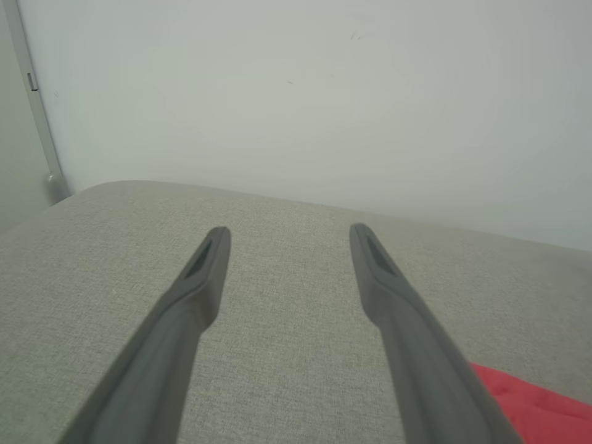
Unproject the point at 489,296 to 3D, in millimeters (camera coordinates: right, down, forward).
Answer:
(214, 83, 329)

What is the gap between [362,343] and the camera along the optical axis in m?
0.263

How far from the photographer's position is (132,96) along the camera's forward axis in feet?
2.106

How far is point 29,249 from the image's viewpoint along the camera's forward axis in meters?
0.337

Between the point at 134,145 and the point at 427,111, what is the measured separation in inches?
25.29

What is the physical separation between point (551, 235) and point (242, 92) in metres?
0.748

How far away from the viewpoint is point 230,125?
0.641m

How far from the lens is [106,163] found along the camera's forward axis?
0.738 metres

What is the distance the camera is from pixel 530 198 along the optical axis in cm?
62.3

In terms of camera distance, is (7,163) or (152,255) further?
(7,163)

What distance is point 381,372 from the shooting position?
0.241 m

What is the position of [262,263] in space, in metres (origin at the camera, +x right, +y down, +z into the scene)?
(-0.038, 0.045, 0.342)

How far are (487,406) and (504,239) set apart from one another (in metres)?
0.501

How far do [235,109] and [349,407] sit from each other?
22.44 inches

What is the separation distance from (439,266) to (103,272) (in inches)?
14.77

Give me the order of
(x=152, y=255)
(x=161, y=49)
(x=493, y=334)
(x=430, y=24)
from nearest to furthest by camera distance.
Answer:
(x=493, y=334)
(x=152, y=255)
(x=430, y=24)
(x=161, y=49)

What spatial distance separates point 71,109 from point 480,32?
2.802 ft

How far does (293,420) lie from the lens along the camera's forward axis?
0.208 metres

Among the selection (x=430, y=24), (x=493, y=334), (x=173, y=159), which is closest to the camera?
(x=493, y=334)

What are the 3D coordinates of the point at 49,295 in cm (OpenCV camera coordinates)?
(-22.6, 6.8, 27.8)

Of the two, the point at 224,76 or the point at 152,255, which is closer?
the point at 152,255

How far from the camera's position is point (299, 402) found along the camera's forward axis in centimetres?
21.8

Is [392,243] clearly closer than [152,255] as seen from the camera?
No
